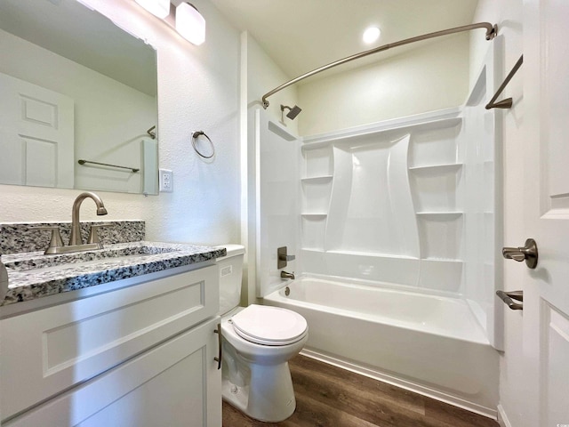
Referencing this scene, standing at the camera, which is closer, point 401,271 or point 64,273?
point 64,273

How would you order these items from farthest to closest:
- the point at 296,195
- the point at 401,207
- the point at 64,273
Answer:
the point at 296,195 → the point at 401,207 → the point at 64,273

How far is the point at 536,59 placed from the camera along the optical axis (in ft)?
1.86

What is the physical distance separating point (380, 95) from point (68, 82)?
7.60 feet

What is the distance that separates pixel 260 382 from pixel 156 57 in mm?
1842

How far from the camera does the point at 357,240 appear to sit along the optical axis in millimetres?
2299

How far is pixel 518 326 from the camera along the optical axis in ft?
3.15

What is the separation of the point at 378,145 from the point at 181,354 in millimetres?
2280

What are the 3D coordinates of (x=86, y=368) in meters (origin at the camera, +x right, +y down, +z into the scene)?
(-0.44, 0.35, 0.49)

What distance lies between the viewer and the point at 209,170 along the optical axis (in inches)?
59.9

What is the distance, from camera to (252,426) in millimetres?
1133

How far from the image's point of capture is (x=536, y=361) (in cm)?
58

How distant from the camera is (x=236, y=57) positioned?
5.71ft

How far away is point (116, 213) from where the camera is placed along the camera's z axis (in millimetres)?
1040

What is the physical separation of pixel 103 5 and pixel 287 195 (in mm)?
1715

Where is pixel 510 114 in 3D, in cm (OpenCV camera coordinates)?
(106, -46, 103)

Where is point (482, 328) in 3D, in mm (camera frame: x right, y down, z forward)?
(1161, 676, 1296)

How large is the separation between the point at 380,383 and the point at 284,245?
1267mm

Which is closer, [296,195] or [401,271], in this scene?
[401,271]

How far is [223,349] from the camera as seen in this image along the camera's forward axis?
1343 mm

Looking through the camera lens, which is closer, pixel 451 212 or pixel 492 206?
pixel 492 206

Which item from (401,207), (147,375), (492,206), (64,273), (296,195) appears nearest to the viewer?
(64,273)

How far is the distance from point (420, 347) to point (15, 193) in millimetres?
2023
